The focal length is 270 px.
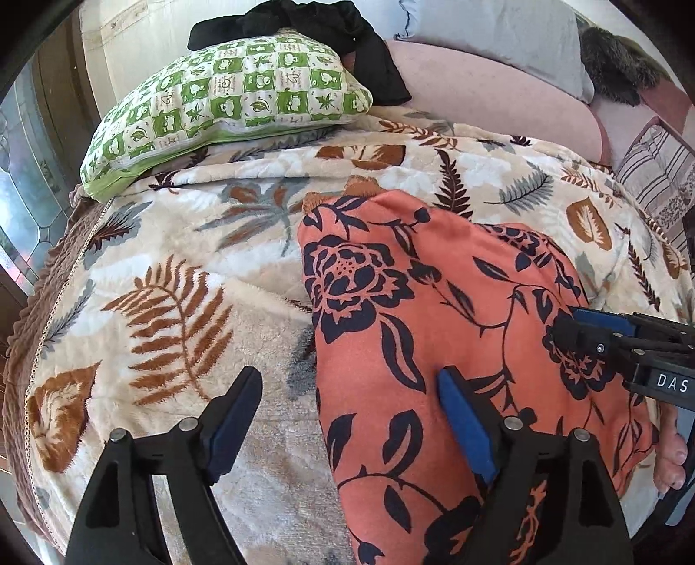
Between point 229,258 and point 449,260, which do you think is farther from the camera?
point 229,258

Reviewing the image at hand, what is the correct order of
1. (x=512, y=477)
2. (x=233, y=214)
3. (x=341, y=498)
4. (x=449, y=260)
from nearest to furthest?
(x=512, y=477), (x=341, y=498), (x=449, y=260), (x=233, y=214)

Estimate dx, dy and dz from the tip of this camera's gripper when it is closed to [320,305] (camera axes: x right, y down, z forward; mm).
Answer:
(-13, -31, 10)

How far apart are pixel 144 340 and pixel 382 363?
19.8 cm

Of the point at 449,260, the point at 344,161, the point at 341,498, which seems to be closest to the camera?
the point at 341,498

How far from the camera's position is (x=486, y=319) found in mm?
135

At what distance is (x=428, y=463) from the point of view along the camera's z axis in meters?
0.084

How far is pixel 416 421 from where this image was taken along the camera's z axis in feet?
0.311

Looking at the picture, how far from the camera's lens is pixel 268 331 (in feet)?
0.609

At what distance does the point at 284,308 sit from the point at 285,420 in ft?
0.260

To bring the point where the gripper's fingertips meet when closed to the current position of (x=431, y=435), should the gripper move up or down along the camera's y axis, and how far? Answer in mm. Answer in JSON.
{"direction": "down", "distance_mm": 19}

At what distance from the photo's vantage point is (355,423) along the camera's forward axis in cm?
9.9

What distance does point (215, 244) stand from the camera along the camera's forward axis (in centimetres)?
24.3

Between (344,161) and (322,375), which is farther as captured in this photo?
(344,161)

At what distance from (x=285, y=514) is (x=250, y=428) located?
0.188ft

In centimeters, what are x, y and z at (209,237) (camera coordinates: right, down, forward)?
(-14.3, -6.5, 25.0)

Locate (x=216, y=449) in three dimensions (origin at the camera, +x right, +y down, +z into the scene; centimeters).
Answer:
(-3.9, 4.5, 6.4)

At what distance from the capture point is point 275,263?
227 mm

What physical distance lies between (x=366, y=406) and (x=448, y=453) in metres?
0.039

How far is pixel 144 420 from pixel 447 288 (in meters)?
0.221

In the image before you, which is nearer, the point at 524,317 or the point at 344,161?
the point at 524,317

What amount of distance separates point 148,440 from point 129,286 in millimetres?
231

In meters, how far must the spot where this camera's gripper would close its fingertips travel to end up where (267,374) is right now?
0.064

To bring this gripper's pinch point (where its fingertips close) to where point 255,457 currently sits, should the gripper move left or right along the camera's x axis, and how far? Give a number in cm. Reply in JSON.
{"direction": "left", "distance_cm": 5.3}

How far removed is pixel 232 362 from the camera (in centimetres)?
17.1

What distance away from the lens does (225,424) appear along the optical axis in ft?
0.240

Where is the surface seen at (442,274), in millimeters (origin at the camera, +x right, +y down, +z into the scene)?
(59, -15, 156)
